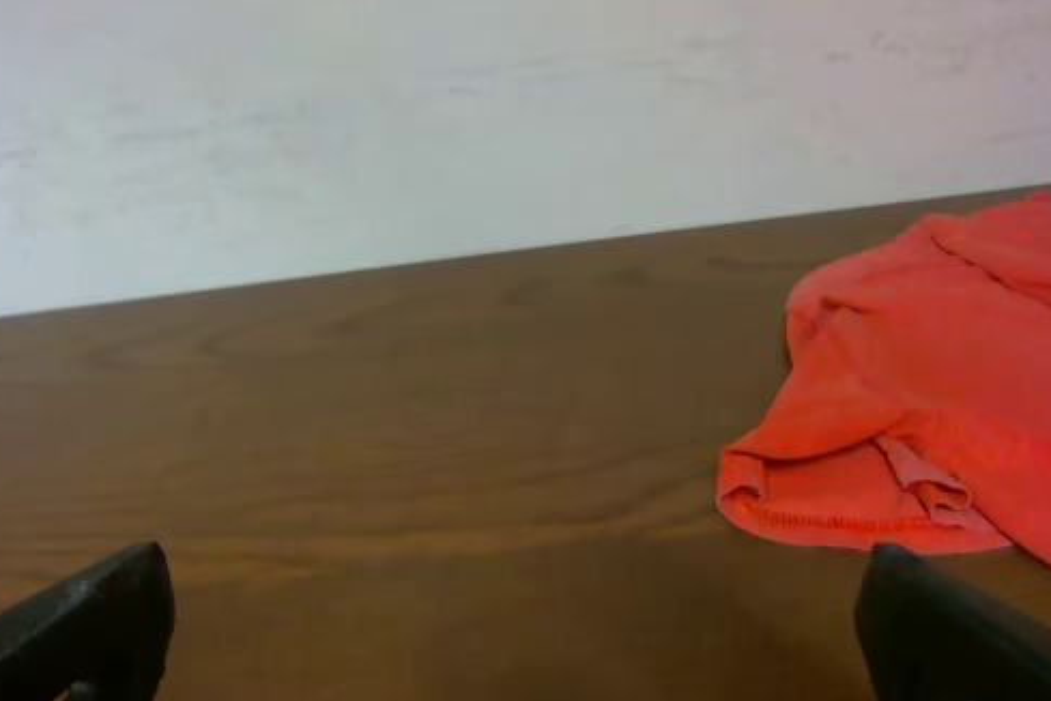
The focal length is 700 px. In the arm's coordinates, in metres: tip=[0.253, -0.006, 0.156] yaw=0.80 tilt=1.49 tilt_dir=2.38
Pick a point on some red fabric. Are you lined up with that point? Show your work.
Red fabric: pixel (987, 405)
Spot straight below the gripper: below the image
Gap right in the image ≈ 0.207 m
Gap up in the image ≈ 0.212 m
Image right, in the arm's axes = (cos(yaw), sin(yaw)) = (cos(0.80), sin(0.80)) = (0.697, 0.717)
Image up, in the arm's axes = (-sin(yaw), cos(yaw)) = (-0.717, 0.697)
Move = gap right × image right + gap up × image up = 0.207 × (0.697, 0.717) + 0.212 × (-0.717, 0.697) = (-0.008, 0.296) m
Goal = tip + move = (0.253, -0.006) + (-0.008, 0.296) = (0.245, 0.290) m
Length of the move = √((-0.008)² + 0.296²) = 0.296 m
Lined up (within 0.02 m)? 0.296 ≥ 0.02, so no
